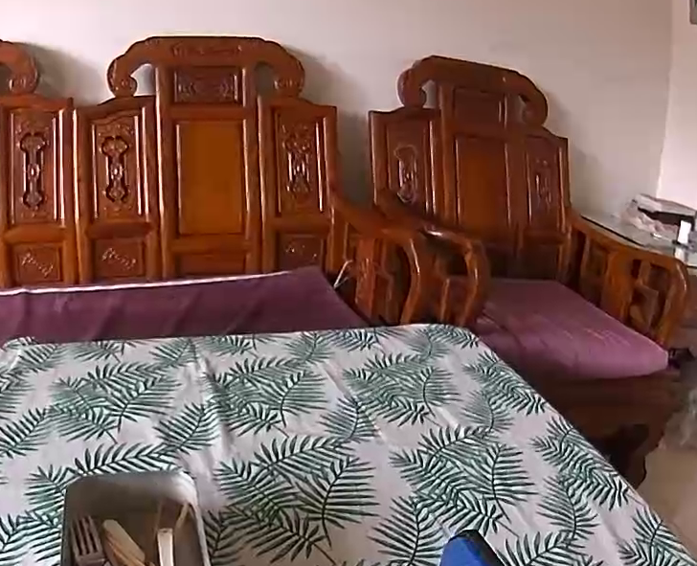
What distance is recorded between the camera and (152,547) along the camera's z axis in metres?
0.46

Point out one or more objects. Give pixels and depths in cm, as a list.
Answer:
- armchair (523, 203): 180.2 cm
- leaf-print tablecloth (303, 452): 65.8 cm
- fork (92, 550): 44.2 cm
- carved wooden sofa (34, 203): 135.5 cm

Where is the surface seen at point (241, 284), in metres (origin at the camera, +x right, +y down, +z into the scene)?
(-0.265, 0.004, 1.453)

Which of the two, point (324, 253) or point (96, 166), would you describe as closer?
point (96, 166)

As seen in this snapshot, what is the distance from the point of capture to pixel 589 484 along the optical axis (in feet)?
2.18

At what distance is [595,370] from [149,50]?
133.6cm

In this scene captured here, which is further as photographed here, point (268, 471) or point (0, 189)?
point (0, 189)

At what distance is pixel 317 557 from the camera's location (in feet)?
1.65

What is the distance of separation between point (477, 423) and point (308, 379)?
0.801ft

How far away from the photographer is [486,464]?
68.0 centimetres

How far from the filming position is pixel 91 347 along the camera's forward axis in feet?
2.74

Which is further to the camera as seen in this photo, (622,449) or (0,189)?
(622,449)

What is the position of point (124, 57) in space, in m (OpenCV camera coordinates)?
(-0.544, -0.607, 1.385)

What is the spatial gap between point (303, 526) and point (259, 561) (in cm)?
6.7

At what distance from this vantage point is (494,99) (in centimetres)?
173.8

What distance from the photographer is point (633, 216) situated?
1.96 m

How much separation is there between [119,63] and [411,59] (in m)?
0.82

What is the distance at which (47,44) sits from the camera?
133.5cm
